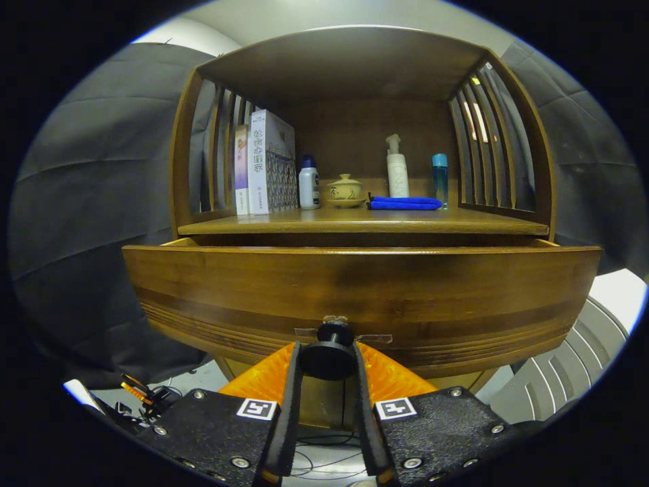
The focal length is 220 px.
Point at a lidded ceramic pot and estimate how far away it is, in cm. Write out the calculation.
Pixel: (344, 191)
Endpoints: (328, 191), (362, 191)
Apparent size = 362 - 328 = 34 px
Real size: about 7.1 cm
Depth = focal length * real size / apparent size = 220 * 7.1 / 34 = 45.9 cm
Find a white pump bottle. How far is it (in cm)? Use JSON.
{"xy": [396, 170], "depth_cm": 44.8}
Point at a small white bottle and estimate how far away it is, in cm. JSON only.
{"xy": [308, 183], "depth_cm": 45.1}
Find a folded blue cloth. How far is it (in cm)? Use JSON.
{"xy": [403, 203], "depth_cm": 38.7}
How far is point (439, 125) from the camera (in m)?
0.456
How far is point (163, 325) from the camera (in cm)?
21.2
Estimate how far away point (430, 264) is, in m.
0.138
